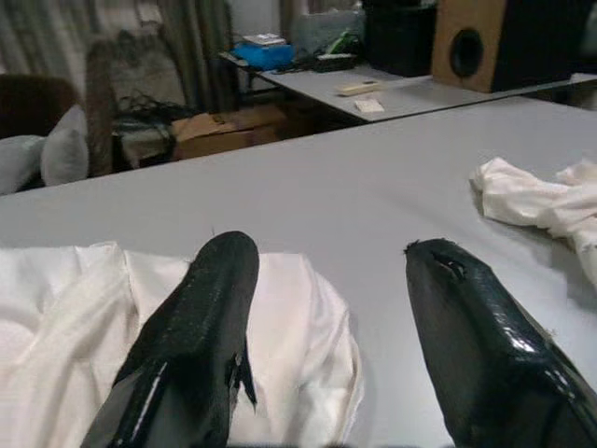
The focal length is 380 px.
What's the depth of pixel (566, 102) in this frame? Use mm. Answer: 984
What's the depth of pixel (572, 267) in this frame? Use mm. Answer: 353
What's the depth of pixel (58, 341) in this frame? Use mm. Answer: 195
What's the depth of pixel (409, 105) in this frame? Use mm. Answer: 885
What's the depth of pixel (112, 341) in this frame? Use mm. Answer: 215
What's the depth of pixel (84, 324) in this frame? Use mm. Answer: 213
